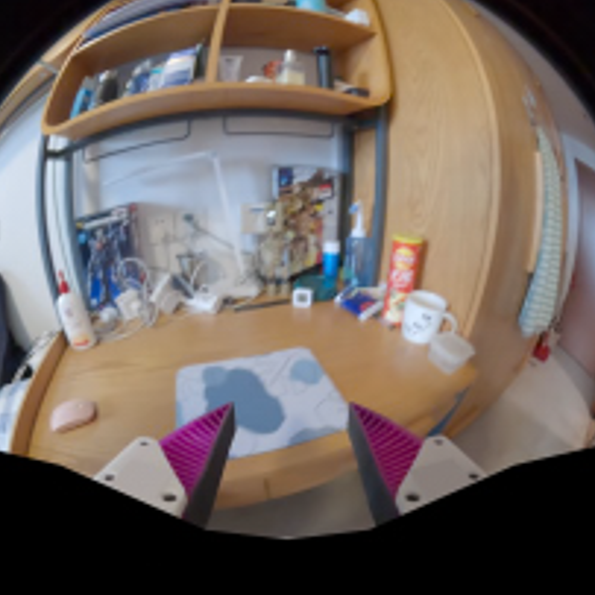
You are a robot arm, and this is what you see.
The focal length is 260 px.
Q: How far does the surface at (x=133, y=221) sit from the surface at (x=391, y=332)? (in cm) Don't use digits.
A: Fifty-eight centimetres
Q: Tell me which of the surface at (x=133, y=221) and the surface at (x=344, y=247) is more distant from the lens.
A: The surface at (x=344, y=247)
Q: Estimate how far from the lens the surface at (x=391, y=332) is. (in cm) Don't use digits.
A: Forty-five centimetres
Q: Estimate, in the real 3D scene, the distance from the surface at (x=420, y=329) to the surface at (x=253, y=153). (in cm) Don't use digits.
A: Fifty centimetres
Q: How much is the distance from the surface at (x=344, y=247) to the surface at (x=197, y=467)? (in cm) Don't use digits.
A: Sixty-two centimetres
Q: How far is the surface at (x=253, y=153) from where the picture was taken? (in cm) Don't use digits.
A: Fifty-one centimetres
